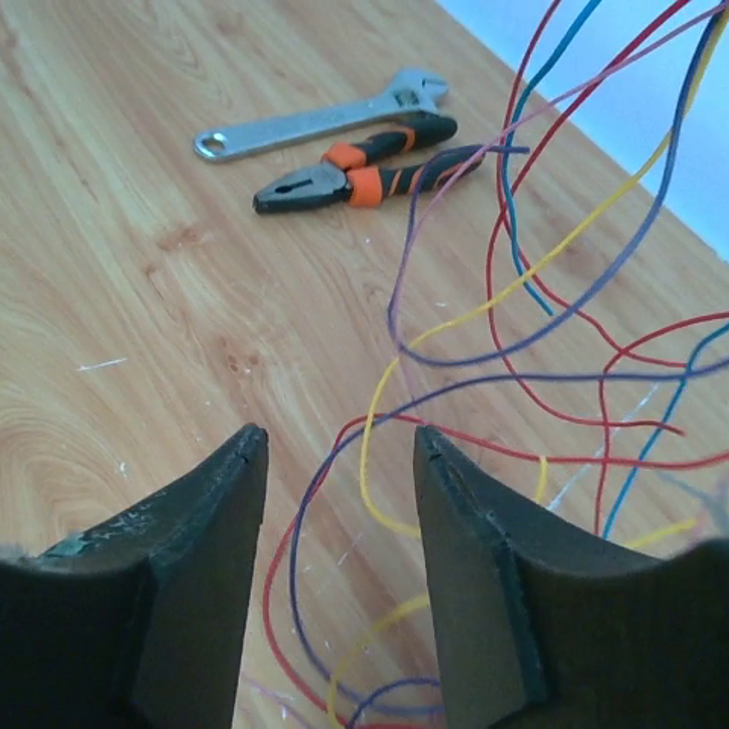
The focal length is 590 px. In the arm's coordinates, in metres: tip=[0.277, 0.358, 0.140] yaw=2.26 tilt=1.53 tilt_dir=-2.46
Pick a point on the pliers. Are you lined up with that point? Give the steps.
Pliers: at (345, 175)
Going straight down, the gripper lands at: (246, 585)
Offset right in the picture: about 0.034 m
Offset up in the picture: about 0.263 m
Picture right, in the arm's axes = (cos(yaw), sin(yaw)) = (cos(2.26), sin(2.26)) = (-0.636, 0.772)
Picture up, in the arm's axes = (-sin(yaw), cos(yaw)) = (-0.772, -0.636)
Move = offset right * picture right + offset up * picture up = 0.034 * (-0.636, 0.772) + 0.263 * (-0.772, -0.636) = (-0.225, -0.141) m
Target = tip + move = (0.277, 0.358) + (-0.225, -0.141) = (0.052, 0.217) m
Distance to move = sqrt((-0.225)^2 + (-0.141)^2) = 0.266 m
Lined up (within 0.02 m)? 0.266 >= 0.02, so no
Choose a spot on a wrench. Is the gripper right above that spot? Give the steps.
Wrench: at (413, 90)
Going straight down, the gripper lands at: (246, 585)
Offset right in the picture: about 0.093 m
Offset up in the picture: about 0.402 m
Picture right, in the arm's axes = (cos(yaw), sin(yaw)) = (cos(2.26), sin(2.26)) = (-0.636, 0.772)
Picture up, in the arm's axes = (-sin(yaw), cos(yaw)) = (-0.772, -0.636)
Move = offset right * picture right + offset up * picture up = 0.093 * (-0.636, 0.772) + 0.402 * (-0.772, -0.636) = (-0.369, -0.184) m
Target = tip + move = (0.277, 0.358) + (-0.369, -0.184) = (-0.092, 0.174) m
Distance to move = sqrt((-0.369)^2 + (-0.184)^2) = 0.412 m
Lined up (within 0.02 m)? 0.412 >= 0.02, so no
